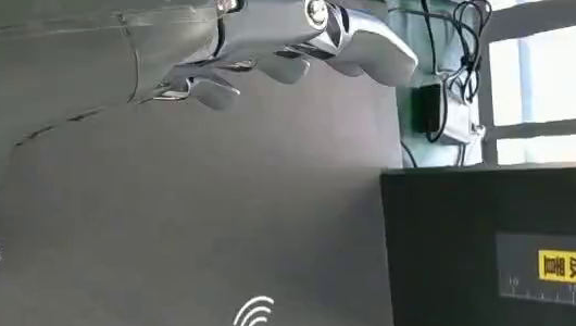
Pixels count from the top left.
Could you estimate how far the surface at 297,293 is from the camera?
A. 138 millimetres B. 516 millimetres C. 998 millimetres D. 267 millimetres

D

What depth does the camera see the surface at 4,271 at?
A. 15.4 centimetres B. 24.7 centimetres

A

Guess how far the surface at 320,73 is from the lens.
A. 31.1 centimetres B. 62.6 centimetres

A

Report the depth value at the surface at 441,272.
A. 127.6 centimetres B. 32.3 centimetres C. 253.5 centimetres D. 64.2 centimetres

B

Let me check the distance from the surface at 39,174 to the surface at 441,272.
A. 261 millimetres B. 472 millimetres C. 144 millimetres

A

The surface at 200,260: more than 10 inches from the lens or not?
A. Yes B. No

B

